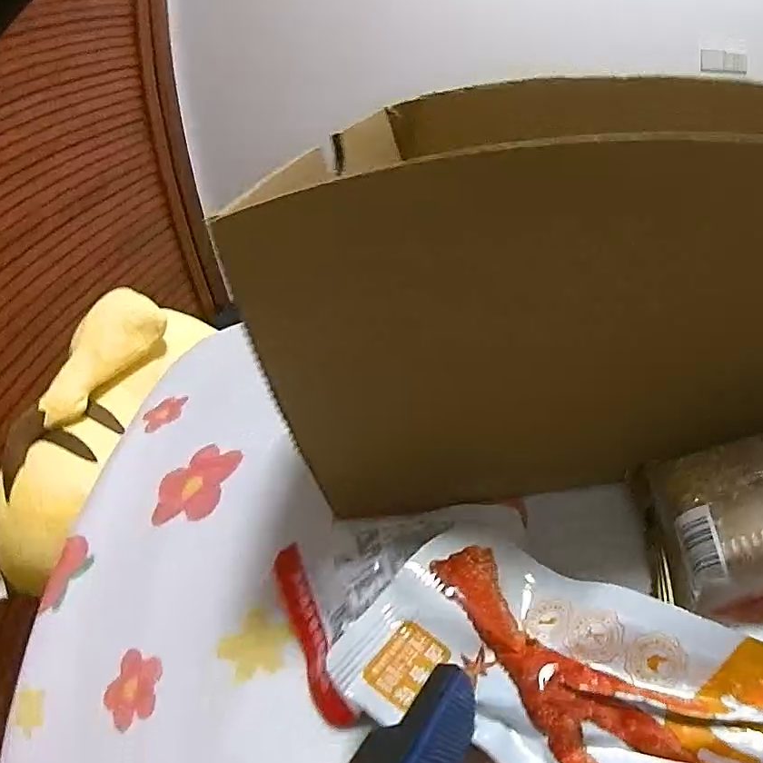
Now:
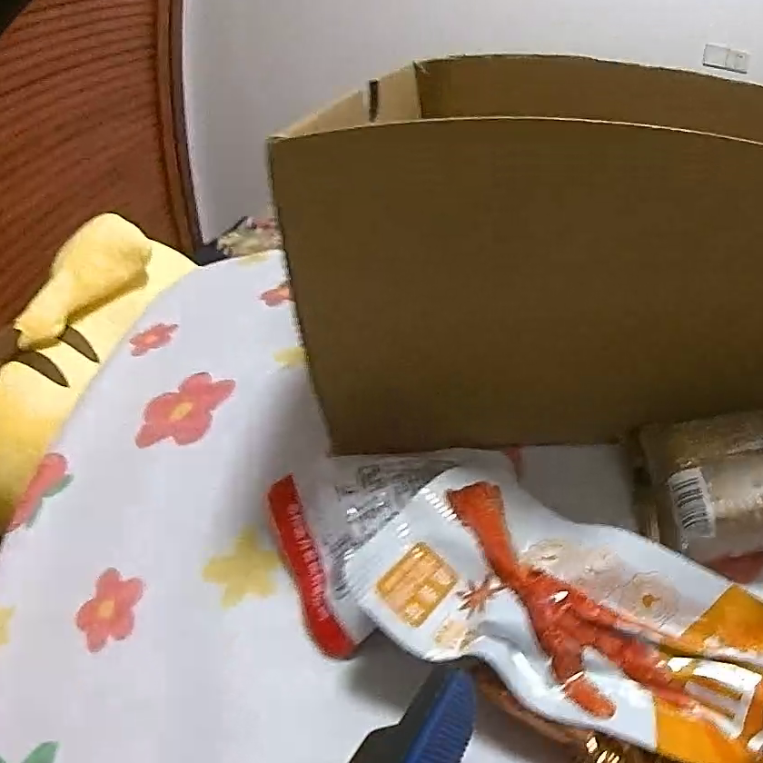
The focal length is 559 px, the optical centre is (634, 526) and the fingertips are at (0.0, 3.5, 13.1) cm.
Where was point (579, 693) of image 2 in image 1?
out of view
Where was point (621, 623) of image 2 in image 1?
[623, 692]
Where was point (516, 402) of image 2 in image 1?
[513, 450]
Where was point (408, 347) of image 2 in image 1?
[390, 408]
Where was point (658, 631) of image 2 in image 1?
[666, 696]
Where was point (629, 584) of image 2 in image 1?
[632, 647]
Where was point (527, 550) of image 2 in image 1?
[524, 616]
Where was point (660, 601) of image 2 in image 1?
[668, 662]
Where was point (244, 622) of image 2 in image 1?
[254, 699]
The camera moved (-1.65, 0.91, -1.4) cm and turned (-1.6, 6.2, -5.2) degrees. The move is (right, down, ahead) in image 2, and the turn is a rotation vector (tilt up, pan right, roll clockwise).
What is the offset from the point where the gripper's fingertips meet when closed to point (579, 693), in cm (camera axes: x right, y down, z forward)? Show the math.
Same point in image 1: out of view, so can't triangulate
Depth by eye ≈ 12.9 cm
Right of the camera = (x − centre x) × depth / focal length = (579 − 634) × 12.9 / 559 = -1.3 cm
Down from the camera = (y − centre y) × depth / focal length = (693 − 526) × 12.9 / 559 = 3.9 cm
Offset = (right, down, depth) − fingertips = (-1.3, 3.9, 12.9) − (0.0, 3.5, 13.1) = (-1.3, 0.4, -0.2) cm
Is that point where the fingertips would close? yes
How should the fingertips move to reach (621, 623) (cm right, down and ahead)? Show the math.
Same point in image 1: (623, 692)
Lens distortion: small
Corrected for the turn = (623, 692) rotated by (1.6, -6.2, 5.2) degrees = (548, 672)
Parallax in x = 548 − 621 = -73 px
Pixels from centre = 548 − 634 = -86 px
Depth = (focal length × move right − pixels from centre × move ahead) / parallax = (559 × (-1.65) − (-86) × (-1.4)) / (-73) = (-922.35 − 120.4) / (-73) = -1042.75 / (-73) = 14.3 cm
Right of the camera = (x − centre x) × depth / focal length = (621 − 634) × 14.3 / 559 = -0.3 cm
Down from the camera = (y − centre y) × depth / focal length = (623 − 526) × 14.3 / 559 = 2.5 cm
Offset = (right, down, depth) − fingertips = (-0.3, 2.5, 14.3) − (0.0, 3.5, 13.1) = (-0.3, -1.0, 1.2) cm
Is that point where the fingertips would close? maybe
